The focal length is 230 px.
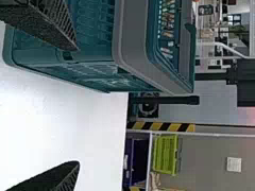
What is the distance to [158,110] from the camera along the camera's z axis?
2367 millimetres

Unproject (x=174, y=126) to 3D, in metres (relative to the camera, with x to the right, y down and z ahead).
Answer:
(0.473, 0.314, 2.255)

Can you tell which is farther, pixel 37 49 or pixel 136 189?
pixel 136 189

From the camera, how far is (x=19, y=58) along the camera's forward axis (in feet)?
1.269

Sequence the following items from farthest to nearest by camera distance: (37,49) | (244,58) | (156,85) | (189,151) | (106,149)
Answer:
(189,151)
(244,58)
(106,149)
(156,85)
(37,49)

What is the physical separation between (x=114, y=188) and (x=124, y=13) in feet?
1.863

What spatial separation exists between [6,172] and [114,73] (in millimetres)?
241

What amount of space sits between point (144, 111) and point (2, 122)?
2.073 meters

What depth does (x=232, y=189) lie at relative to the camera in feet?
6.227

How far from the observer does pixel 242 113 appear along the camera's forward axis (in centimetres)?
199.6

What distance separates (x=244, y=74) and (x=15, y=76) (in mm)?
1292

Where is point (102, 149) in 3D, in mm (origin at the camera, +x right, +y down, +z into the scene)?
(-67, 150, 657)

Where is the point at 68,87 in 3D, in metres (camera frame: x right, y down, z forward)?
(-0.125, -0.017, 0.535)

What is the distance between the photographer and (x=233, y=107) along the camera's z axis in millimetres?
2041

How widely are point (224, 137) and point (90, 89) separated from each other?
1.756 metres

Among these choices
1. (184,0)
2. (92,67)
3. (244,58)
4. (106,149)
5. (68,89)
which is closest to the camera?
(92,67)

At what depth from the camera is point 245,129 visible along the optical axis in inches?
77.48

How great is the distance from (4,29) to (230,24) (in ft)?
23.863

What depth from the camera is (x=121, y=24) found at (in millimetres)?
306

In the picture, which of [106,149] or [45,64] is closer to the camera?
[45,64]

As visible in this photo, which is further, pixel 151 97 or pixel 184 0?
pixel 151 97

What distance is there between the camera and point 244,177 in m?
1.871

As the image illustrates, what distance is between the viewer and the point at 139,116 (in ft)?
8.091
